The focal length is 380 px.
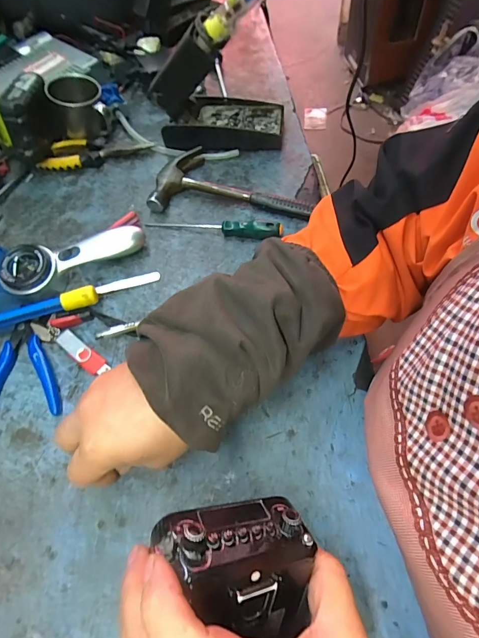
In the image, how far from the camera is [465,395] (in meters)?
0.196

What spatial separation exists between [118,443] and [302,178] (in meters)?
0.385

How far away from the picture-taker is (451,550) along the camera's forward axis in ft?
0.629

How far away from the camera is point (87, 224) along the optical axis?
0.481m

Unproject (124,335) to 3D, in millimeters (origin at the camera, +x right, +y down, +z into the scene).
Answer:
(-120, 18, 397)

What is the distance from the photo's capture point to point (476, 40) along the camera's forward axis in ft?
4.448

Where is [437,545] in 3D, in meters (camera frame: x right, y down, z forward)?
(0.104, 0.119, 0.198)

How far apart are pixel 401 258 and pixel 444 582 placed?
9.12 inches

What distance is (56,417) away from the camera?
14.29 inches

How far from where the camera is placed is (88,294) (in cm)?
39.3

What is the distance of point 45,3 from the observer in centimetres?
60.4

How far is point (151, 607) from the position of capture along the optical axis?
162 mm

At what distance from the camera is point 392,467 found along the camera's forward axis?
0.766ft

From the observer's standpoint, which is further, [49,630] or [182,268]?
[182,268]

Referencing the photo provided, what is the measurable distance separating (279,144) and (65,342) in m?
0.369

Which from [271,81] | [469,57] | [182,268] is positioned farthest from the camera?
[469,57]

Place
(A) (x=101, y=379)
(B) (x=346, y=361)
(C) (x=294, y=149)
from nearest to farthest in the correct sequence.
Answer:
(A) (x=101, y=379) → (B) (x=346, y=361) → (C) (x=294, y=149)

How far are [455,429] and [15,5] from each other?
840 millimetres

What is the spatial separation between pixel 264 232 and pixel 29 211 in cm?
31.3

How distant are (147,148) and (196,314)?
35.9 cm

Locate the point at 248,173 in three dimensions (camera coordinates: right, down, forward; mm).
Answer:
(11, -191, 504)

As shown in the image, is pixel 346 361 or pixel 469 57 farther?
pixel 469 57

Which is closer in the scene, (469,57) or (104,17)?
(104,17)
